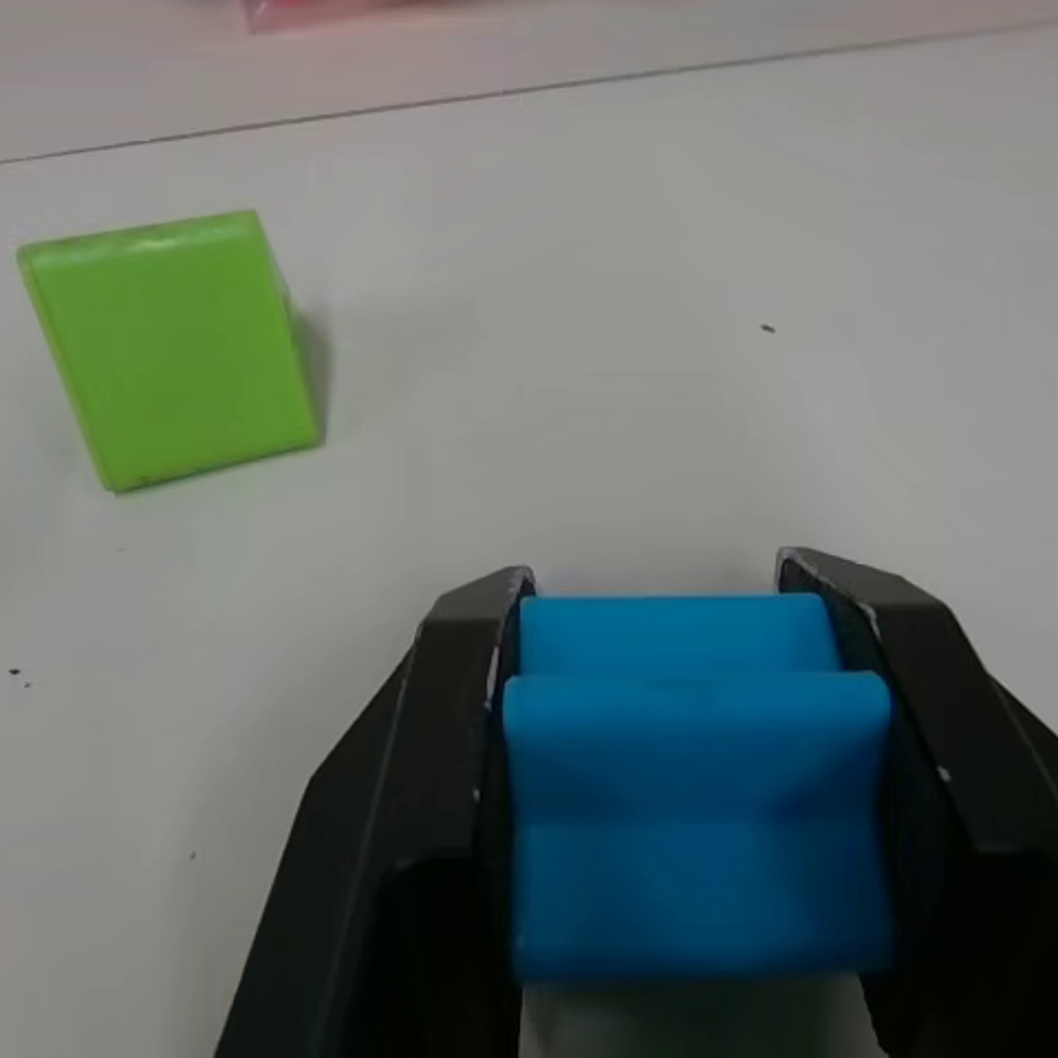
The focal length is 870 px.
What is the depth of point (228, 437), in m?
0.131
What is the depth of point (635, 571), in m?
0.121
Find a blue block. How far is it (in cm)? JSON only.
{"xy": [695, 783], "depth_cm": 6.8}
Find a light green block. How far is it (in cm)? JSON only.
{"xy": [166, 344], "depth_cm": 12.4}
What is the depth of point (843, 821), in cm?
6.9
